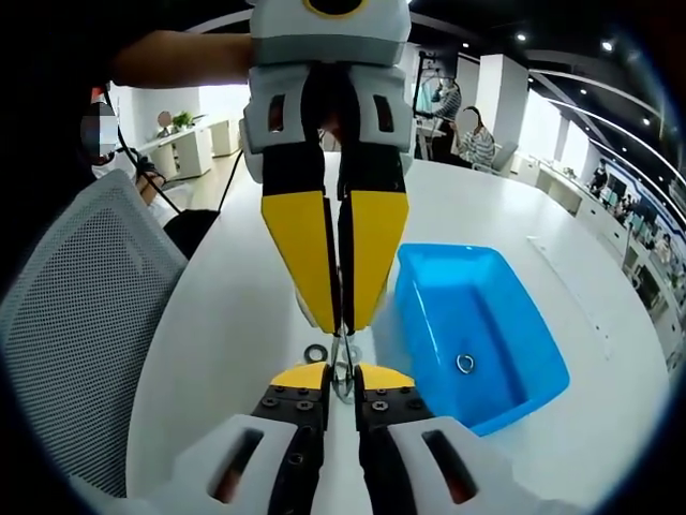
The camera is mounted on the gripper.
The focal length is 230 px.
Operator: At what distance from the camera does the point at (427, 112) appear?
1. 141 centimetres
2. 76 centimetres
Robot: 1. 141 centimetres
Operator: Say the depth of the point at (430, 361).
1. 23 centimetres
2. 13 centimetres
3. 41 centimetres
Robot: 2. 13 centimetres
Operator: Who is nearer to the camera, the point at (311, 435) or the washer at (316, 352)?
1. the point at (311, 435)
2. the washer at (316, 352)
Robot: 1. the point at (311, 435)
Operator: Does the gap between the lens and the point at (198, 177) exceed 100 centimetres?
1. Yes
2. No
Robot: 1. Yes
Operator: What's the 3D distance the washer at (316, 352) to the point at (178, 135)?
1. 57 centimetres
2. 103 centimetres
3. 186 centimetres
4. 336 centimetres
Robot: 4. 336 centimetres
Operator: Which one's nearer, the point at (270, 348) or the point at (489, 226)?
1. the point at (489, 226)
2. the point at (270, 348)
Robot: 2. the point at (270, 348)
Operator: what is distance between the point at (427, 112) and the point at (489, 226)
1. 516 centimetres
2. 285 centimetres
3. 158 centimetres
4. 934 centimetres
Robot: 3. 158 centimetres
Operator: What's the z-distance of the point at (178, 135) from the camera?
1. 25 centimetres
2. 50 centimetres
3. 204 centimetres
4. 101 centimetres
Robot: 3. 204 centimetres
